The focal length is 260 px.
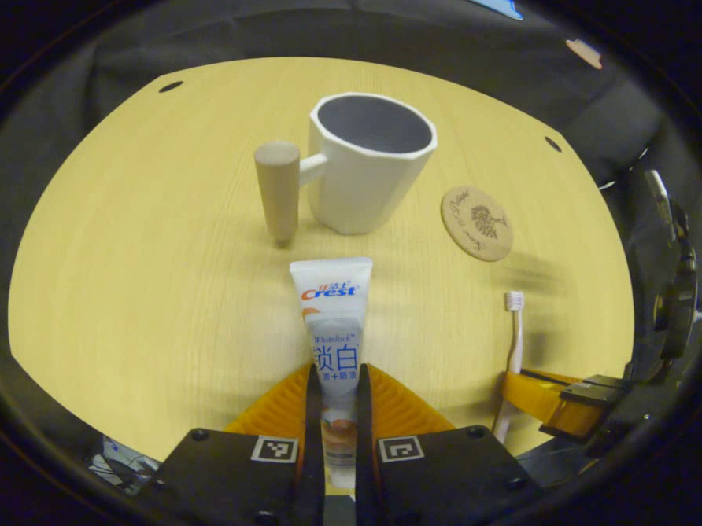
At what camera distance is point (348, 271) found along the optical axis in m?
0.12

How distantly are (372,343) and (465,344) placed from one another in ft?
0.25

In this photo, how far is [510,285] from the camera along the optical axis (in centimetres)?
19.9

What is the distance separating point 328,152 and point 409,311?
136 mm

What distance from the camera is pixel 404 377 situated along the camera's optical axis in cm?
16.3

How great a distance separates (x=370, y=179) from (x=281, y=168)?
0.05 m

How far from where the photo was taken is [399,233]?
20.3 cm

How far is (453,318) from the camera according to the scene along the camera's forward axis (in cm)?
18.3

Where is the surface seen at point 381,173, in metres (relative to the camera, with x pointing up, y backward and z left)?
(0.054, -0.124, -0.016)

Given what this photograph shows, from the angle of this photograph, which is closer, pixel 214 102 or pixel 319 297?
pixel 319 297

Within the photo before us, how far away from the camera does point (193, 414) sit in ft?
0.41

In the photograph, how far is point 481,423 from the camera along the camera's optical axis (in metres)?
0.15

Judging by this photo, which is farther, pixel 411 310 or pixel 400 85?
pixel 400 85

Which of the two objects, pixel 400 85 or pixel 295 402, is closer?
pixel 295 402

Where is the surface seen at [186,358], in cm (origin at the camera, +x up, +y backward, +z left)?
(-8.0, -14.0, 11.8)

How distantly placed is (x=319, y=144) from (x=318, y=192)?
43 millimetres

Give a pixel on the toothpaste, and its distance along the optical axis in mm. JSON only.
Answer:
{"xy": [333, 324], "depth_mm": 111}

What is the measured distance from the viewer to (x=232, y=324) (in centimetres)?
15.6
